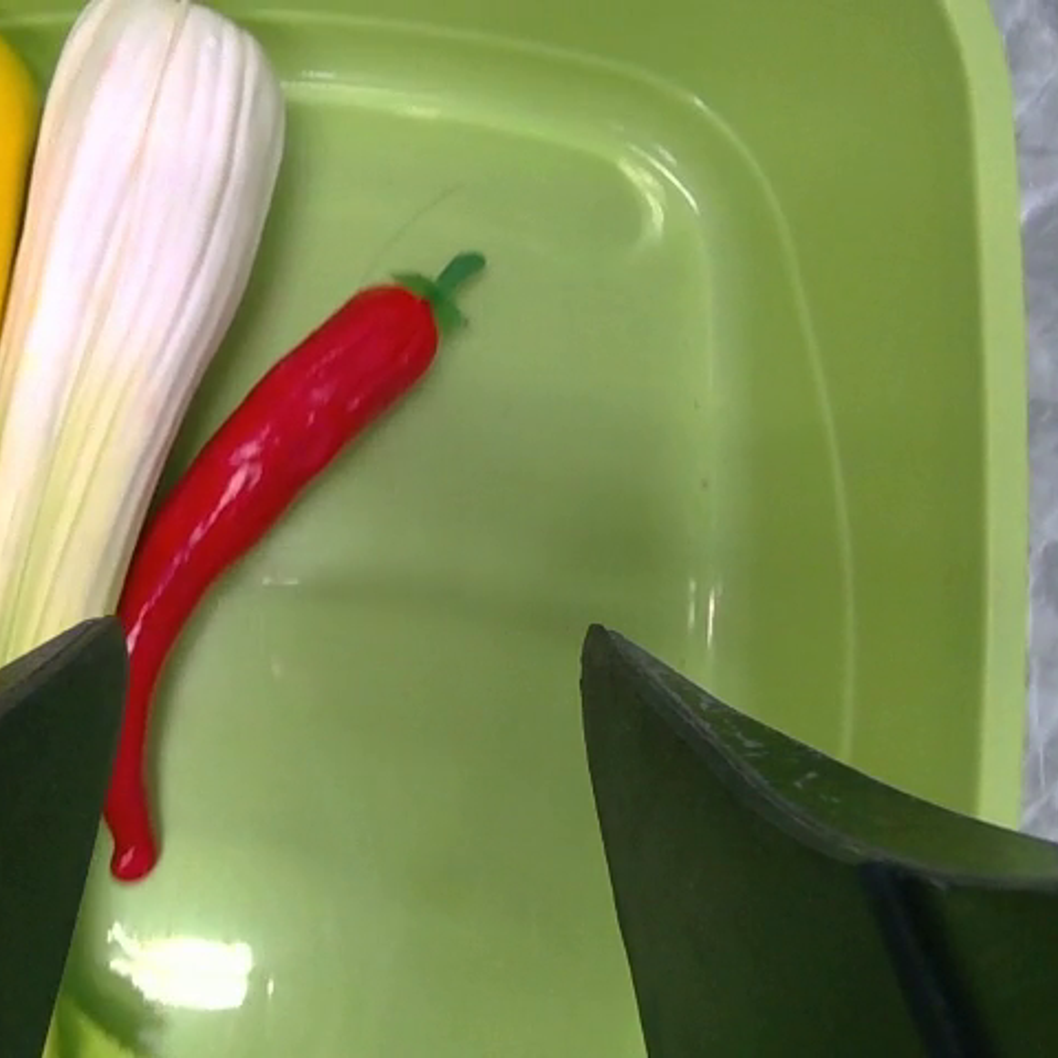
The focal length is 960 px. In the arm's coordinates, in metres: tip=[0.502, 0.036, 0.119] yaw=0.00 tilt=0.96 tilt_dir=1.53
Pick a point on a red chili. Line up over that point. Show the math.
Red chili: pixel (338, 380)
Spot straight below the gripper: (344, 630)
Offset right in the image ≈ -0.003 m
Offset up in the image ≈ 0.058 m
Image right, in the arm's axes = (cos(yaw), sin(yaw)) = (cos(0.00), sin(0.00)) = (1.000, 0.000)
Image up, in the arm's axes = (-sin(yaw), cos(yaw)) = (0.000, 1.000)
Move = offset right × image right + offset up × image up = -0.003 × (1.000, 0.000) + 0.058 × (0.000, 1.000) = (-0.003, 0.058) m
New position = tip + move = (0.502, 0.036) + (-0.003, 0.058) = (0.499, 0.094) m
Distance to move = √((-0.003)² + 0.058²) = 0.058 m
Already lined up (within 0.02 m)? 0.058 ≥ 0.02, so no
